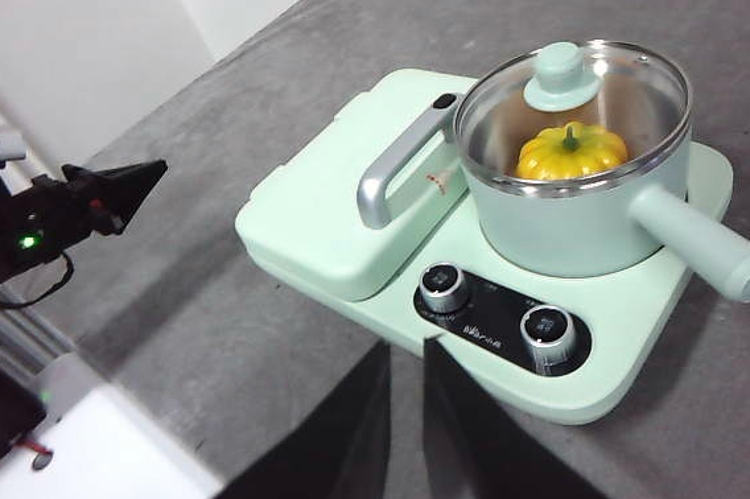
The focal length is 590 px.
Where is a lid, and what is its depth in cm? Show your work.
Pixel: (573, 102)
Opposite edges: (456, 129), (689, 108)
Size in the image = √((689 − 456)² + (129 − 108)²) = 234 px
Real size ≈ 15.1 cm
Distance from the camera = focal length × real size / size in the image = 590 × 15.1 / 234 = 38.1 cm
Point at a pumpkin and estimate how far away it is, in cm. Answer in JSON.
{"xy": [573, 152], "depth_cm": 43.1}
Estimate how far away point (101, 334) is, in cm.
60.5
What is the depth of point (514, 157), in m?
0.45
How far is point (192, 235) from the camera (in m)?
0.68
